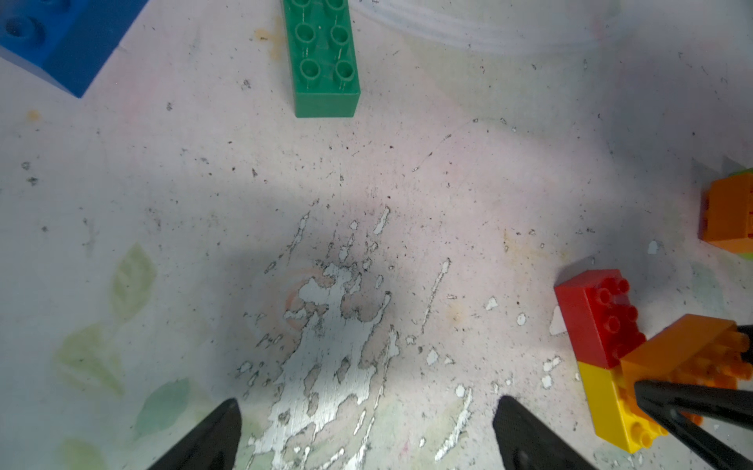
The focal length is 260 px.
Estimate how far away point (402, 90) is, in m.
0.156
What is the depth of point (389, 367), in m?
0.142
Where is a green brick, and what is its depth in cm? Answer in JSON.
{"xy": [324, 57], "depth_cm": 12.6}
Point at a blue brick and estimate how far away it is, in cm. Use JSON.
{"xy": [52, 36], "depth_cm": 10.1}
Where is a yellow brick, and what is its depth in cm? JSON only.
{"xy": [611, 411], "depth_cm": 15.5}
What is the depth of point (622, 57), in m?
0.200
